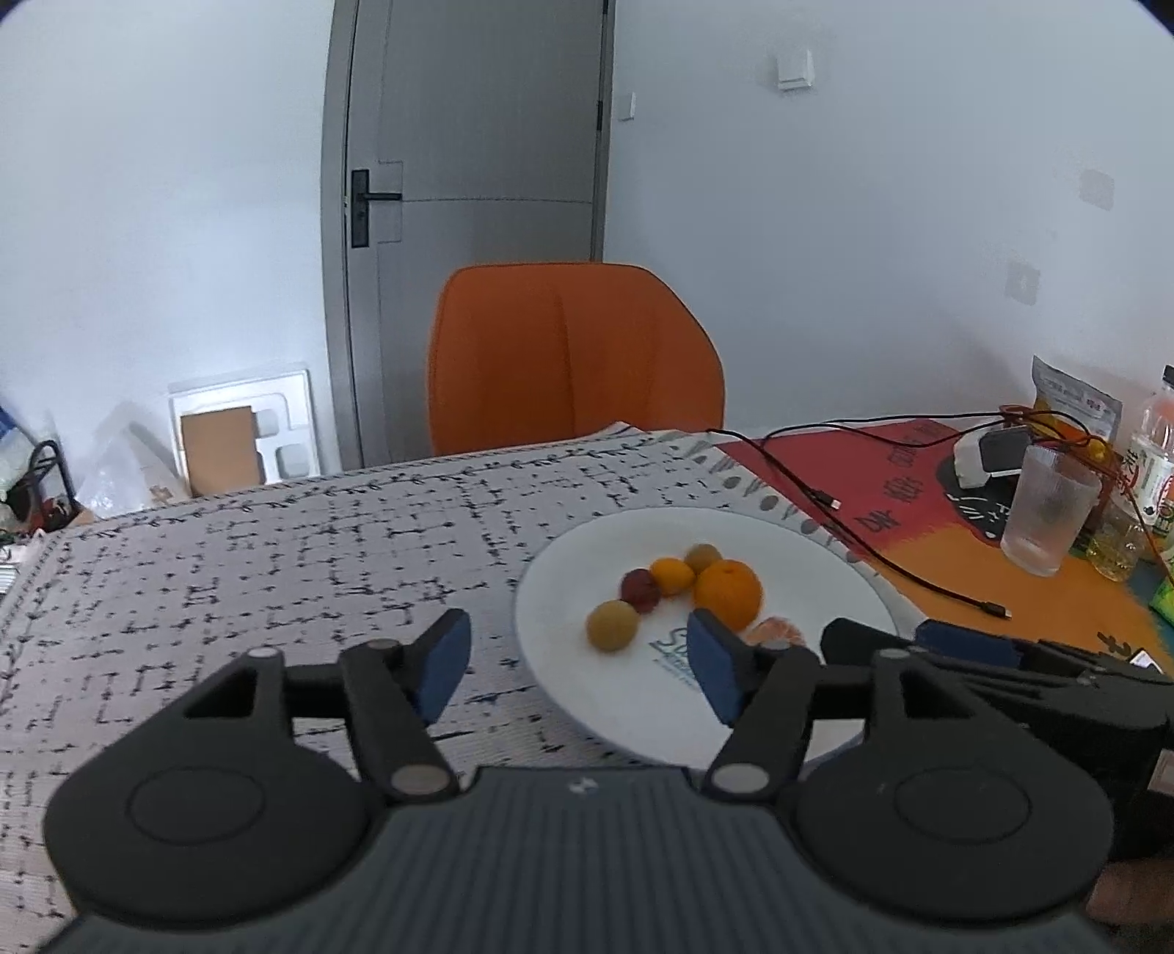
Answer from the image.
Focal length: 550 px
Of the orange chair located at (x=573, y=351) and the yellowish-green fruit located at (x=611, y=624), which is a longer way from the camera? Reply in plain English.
For the orange chair located at (x=573, y=351) versus the yellowish-green fruit located at (x=611, y=624), the deeper object is the orange chair.
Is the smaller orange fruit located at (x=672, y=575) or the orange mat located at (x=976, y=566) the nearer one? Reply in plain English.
The nearer to the camera, of the smaller orange fruit located at (x=672, y=575) and the orange mat located at (x=976, y=566), is the smaller orange fruit.
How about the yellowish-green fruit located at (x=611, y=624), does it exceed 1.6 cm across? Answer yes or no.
yes
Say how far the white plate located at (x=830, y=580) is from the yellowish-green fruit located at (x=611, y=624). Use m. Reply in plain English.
Taking depth into account, the white plate located at (x=830, y=580) and the yellowish-green fruit located at (x=611, y=624) are 0.139 m apart.
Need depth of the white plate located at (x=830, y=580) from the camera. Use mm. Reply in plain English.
The white plate located at (x=830, y=580) sits 306 mm from the camera.
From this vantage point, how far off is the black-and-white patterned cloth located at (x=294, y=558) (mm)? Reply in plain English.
In camera coordinates, the black-and-white patterned cloth located at (x=294, y=558) has a depth of 342 mm.
